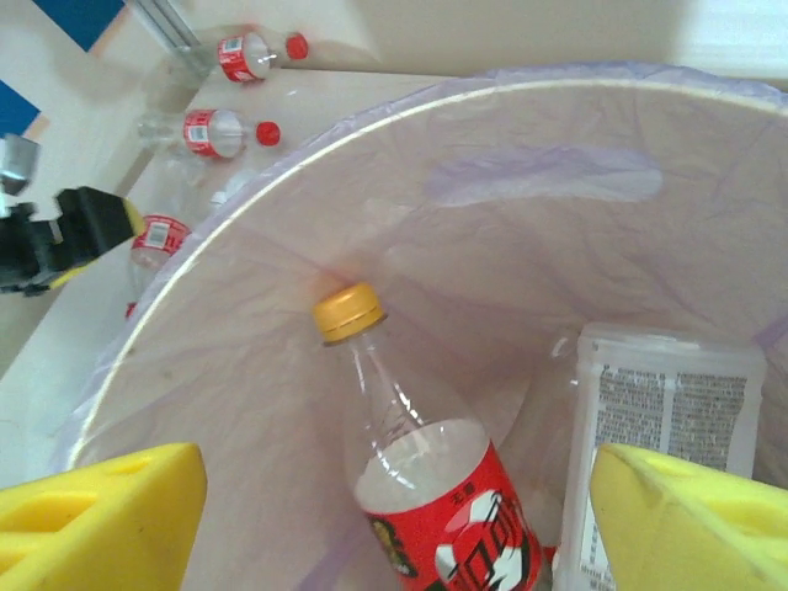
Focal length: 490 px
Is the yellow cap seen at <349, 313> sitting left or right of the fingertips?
left
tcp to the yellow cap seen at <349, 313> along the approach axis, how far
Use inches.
4.6 inches
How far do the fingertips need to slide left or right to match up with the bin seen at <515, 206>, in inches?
right by 2.0 inches
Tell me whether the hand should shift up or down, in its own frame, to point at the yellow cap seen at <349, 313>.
down
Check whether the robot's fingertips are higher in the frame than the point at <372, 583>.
yes
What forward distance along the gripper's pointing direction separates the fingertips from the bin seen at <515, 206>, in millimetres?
139 millimetres
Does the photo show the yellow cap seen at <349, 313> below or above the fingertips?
above
